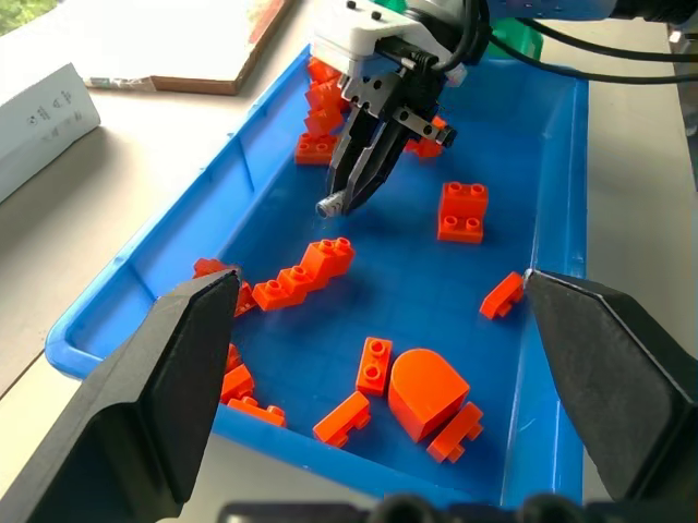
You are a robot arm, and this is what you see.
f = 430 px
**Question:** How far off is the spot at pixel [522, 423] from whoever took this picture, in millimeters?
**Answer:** 202

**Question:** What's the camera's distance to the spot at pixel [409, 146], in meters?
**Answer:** 0.343

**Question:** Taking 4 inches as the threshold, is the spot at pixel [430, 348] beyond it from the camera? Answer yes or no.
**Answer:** Yes.

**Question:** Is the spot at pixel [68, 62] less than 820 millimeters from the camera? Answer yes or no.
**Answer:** Yes.

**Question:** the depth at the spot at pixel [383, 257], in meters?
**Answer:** 0.284

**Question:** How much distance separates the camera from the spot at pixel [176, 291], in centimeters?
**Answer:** 8.1

